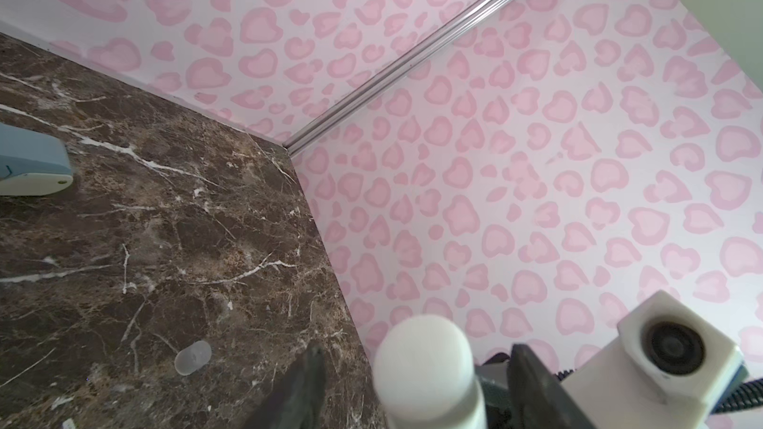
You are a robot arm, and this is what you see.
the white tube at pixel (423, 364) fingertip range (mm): 24
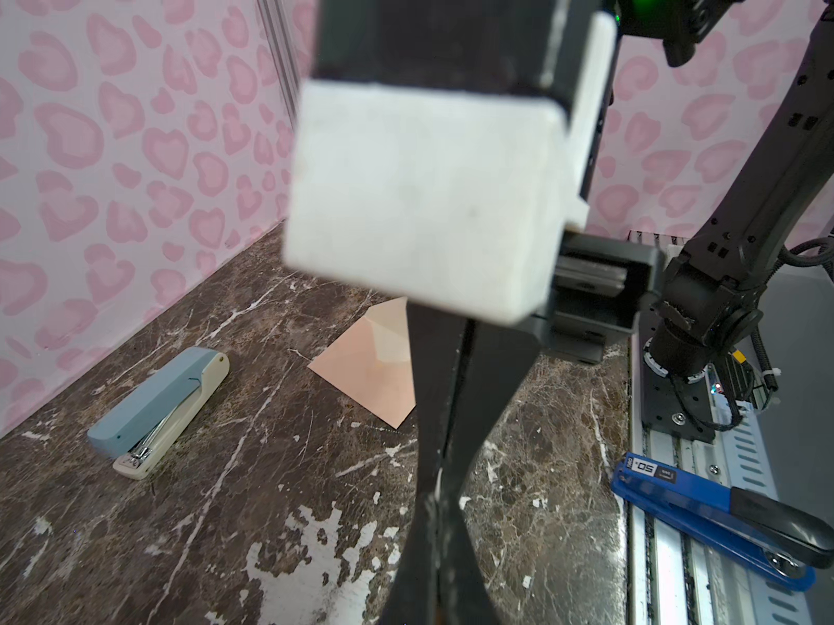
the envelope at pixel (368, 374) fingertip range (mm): 387
